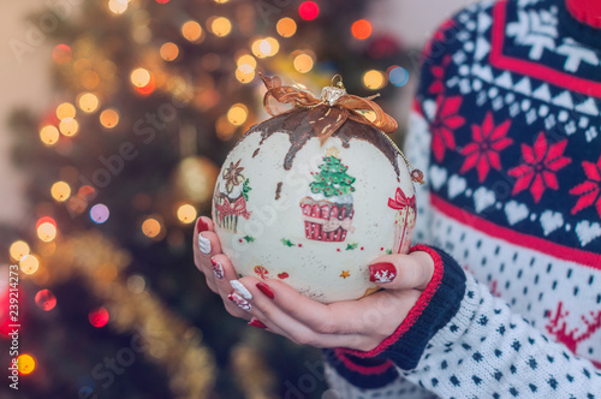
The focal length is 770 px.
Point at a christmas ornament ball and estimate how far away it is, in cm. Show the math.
Pixel: (314, 206)
Edges: (215, 194), (415, 215)
Apparent span = sqrt((415 - 215)^2 + (215 - 194)^2) = 201 px
Actual span: about 12.0 cm
Distance = focal length * actual span / apparent span = 770 * 12.0 / 201 = 46.0 cm
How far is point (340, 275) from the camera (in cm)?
46.5
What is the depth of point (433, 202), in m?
0.604
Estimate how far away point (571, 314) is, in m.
0.537
